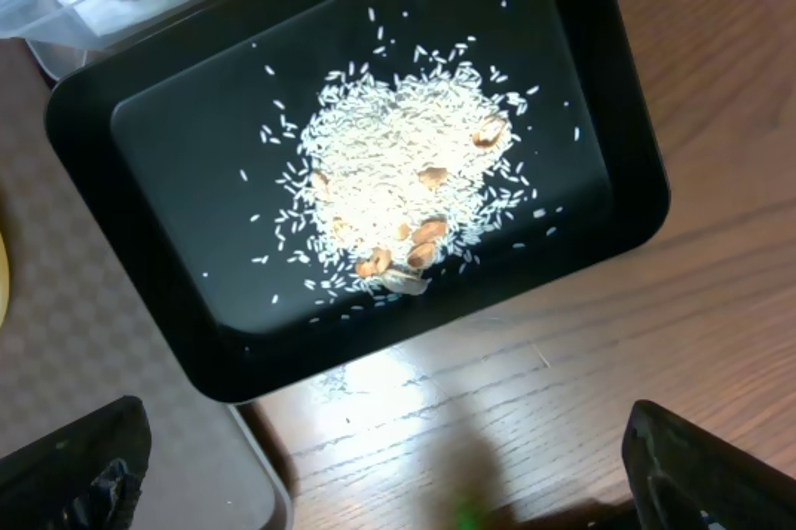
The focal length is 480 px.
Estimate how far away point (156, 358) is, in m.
0.304
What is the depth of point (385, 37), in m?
0.253
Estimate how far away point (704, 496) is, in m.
0.064
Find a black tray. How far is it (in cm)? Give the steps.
Position in the image: (158, 113)
Edges: (115, 250), (626, 45)
Apparent size = sqrt((626 - 115)^2 + (250 - 45)^2) = 551 px
Physical size ≈ 27.3 cm
Depth = focal length * physical size / apparent size = 480 * 27.3 / 551 = 23.8 cm
